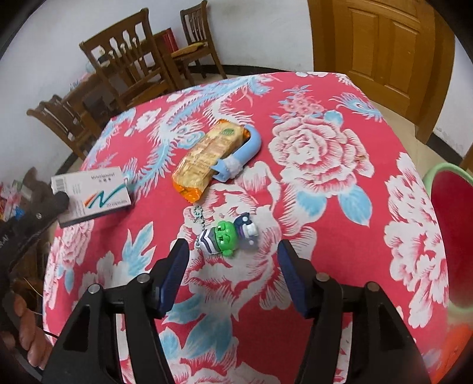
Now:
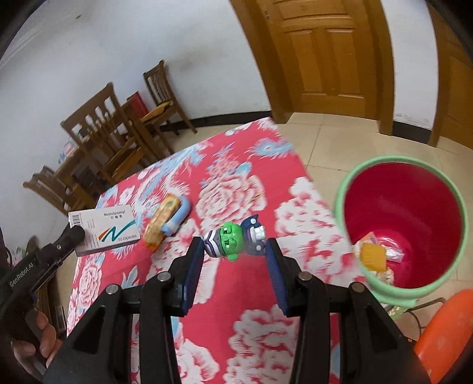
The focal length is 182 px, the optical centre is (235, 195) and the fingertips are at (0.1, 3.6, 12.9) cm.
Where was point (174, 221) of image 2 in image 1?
[239, 159]
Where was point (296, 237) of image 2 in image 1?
[408, 225]
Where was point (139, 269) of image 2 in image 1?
[157, 229]
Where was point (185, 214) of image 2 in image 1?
[254, 153]
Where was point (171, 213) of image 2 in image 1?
[230, 146]
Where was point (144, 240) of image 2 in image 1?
[174, 181]
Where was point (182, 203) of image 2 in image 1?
[250, 135]
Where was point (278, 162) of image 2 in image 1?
[374, 125]
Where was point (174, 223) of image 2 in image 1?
[238, 162]
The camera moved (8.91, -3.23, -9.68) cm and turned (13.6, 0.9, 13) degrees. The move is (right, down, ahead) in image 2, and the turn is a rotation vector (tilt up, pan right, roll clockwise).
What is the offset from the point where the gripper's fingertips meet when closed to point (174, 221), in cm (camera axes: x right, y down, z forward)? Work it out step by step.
Same point in image 1: (239, 159)
Lens distortion: small
Without the rotation = (239, 159) rotated by (-13.6, -0.9, -13) degrees = (233, 203)
Parallax in x = 233 - 174 = 59 px
Pixels from centre = 233 - 235 = -2 px
Depth = (focal length * move right - pixels from centre * move ahead) / parallax = (182 * 8.91 - (-2) * (-9.68)) / 59 = (1621.62 - 19.36) / 59 = 1602.26 / 59 = 27.2 cm
Right of the camera ≈ -9.4 cm
Down from the camera ≈ 4.1 cm
Offset = (right, down, depth) - fingertips = (-9.4, 4.1, 27.2) - (0.1, 3.6, 12.9) = (-9.5, 0.5, 14.3) cm
Between the fingers? no
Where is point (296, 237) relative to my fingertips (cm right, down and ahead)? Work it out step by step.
Same point in image 1: (408, 225)
Lens distortion: too large to triangulate
Depth by eye ≈ 20.0 cm
Right of the camera ≈ 7.1 cm
Down from the camera ≈ 4.8 cm
Offset = (right, down, depth) - fingertips = (7.1, 4.8, 20.0) - (0.1, 3.6, 12.9) = (7.0, 1.2, 7.1) cm
Between the fingers? no
